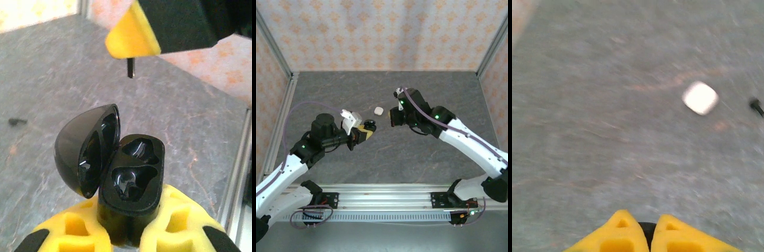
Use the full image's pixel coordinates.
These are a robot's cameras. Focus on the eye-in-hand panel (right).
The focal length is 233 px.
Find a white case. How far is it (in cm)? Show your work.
Position in the image: (700, 98)
Edges: (691, 109), (709, 86)
Span in pixels = sqrt((709 - 691)**2 + (109 - 86)**2) = 29 px
Physical span ~ 4.6 cm
Depth = focal length * physical span / span in pixels = 233 * 4.6 / 29 = 37.0 cm
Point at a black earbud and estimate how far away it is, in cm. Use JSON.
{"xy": [756, 107], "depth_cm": 34.7}
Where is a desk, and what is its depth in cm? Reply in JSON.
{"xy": [578, 148], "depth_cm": 42.3}
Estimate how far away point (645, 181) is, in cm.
36.8
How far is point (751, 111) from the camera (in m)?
0.354
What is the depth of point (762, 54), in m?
0.379
